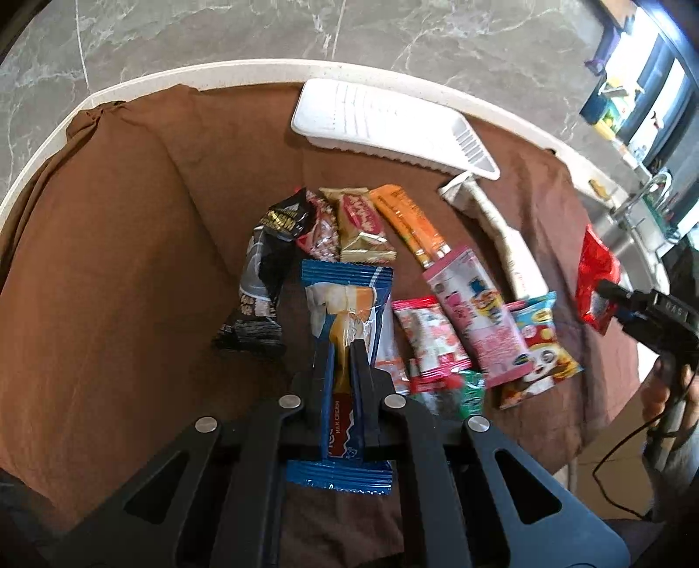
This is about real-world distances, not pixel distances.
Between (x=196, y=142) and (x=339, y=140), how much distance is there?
0.175 metres

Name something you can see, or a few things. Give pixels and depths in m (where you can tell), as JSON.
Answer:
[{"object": "pink packet", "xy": [474, 310], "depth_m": 0.199}, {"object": "black packet", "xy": [267, 280], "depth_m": 0.170}, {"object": "white tray", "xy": [389, 127], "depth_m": 0.353}, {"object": "orange packet", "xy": [409, 223], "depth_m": 0.252}, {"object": "blue Tipo milk-cream snack pack", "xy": [347, 302], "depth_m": 0.148}, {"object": "brown cloth", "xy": [109, 262]}]

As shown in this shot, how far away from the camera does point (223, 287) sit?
194 millimetres

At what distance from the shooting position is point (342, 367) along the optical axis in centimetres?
11.6

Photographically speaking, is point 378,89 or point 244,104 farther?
point 378,89

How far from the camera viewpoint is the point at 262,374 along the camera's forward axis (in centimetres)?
17.0

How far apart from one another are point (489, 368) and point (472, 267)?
0.275ft

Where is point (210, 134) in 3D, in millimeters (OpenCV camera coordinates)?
(-166, -184, 274)

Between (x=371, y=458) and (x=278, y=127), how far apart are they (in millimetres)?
356

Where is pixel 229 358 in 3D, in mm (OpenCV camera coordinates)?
(-78, 54, 170)

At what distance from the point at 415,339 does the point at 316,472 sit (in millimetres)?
128

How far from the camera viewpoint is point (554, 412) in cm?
18.6

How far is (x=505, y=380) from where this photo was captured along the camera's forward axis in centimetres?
18.0

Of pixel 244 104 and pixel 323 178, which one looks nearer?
pixel 323 178

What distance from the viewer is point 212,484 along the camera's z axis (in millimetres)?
47

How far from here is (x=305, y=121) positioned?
283 millimetres

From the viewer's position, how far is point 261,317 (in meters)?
0.154

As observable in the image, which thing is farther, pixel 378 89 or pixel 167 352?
pixel 378 89
